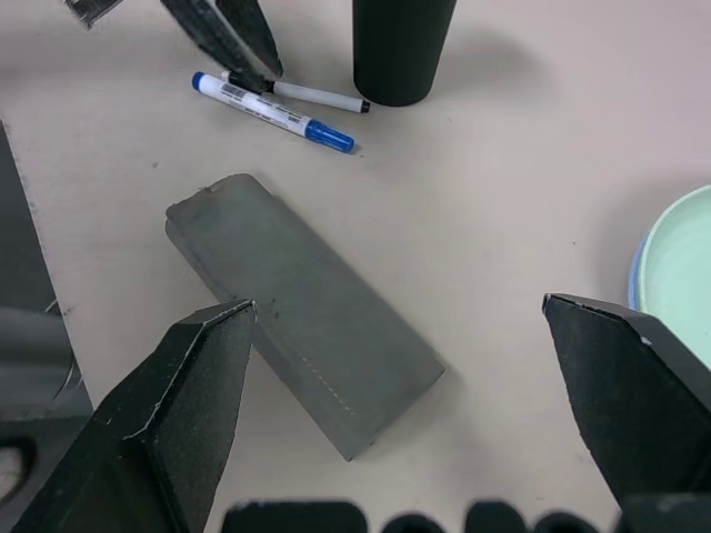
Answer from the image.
Q1. Can you tell how far the black-capped marker at column 317, row 98 is from the camera? Tell me briefly.
A1. About 11.1 inches from the camera.

Q2. Which of these is closer to the viewer: the surface at column 147, row 248 or the blue plate at column 633, row 292? Tell me briefly.
A2. The blue plate at column 633, row 292 is closer.

Q3. Say the depth of the blue-capped marker at column 273, row 112. Tell me briefly.
A3. 10.5 inches or so.

